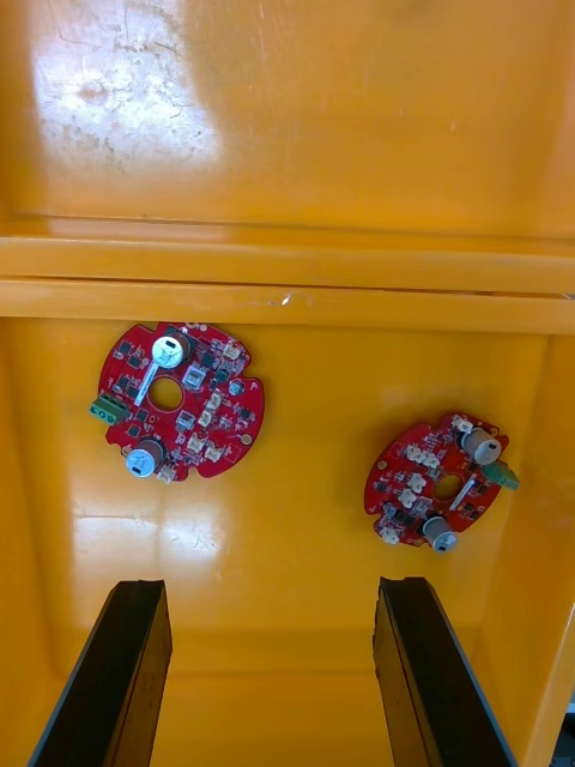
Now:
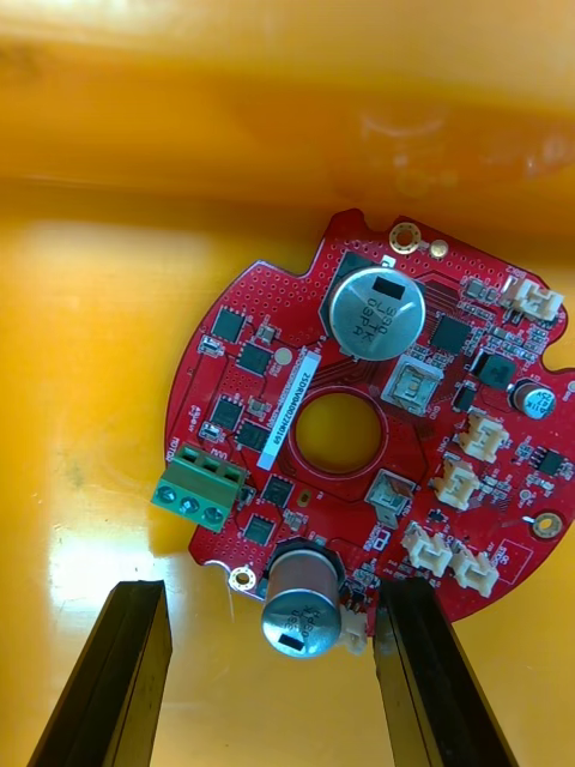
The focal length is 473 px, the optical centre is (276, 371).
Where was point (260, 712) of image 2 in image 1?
[159, 520]
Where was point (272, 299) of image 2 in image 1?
[142, 339]
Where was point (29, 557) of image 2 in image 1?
[51, 446]
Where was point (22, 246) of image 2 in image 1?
[42, 320]
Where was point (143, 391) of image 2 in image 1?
[92, 374]
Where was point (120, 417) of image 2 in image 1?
[84, 385]
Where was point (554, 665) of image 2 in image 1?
[295, 497]
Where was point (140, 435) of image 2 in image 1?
[93, 392]
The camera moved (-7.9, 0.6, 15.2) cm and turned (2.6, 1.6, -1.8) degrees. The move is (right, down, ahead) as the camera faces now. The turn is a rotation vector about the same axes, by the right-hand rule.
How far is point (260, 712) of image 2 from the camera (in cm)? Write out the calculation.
Same point in image 1: (159, 520)
Lens distortion: small
Without the rotation = (159, 520) rotated by (-2.6, -1.6, 1.8) degrees = (138, 541)
Shift in y = 541 - 712 = -171 px
Pixels from centre = 541 - 371 = 170 px
Depth = (focal length * move down - pixels from centre * move ahead) / shift = (473 * 0.6 - 170 * 15.2) / (-171) = (283.8 - 2584) / (-171) = -2300.2 / (-171) = 13.5 cm
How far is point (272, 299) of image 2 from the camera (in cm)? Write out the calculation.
Same point in image 1: (142, 339)
Lens distortion: small
Without the rotation = (142, 339) rotated by (-2.6, -1.6, 1.8) degrees = (129, 356)
Shift in x = 129 - 272 = -143 px
Pixels from centre = 129 - 276 = -147 px
Depth = (focal length * move right - pixels from centre * move ahead) / shift = (473 * (-7.9) - (-147) * 15.2) / (-143) = (-3736.7 - (-2234.4)) / (-143) = -1502.3 / (-143) = 10.5 cm
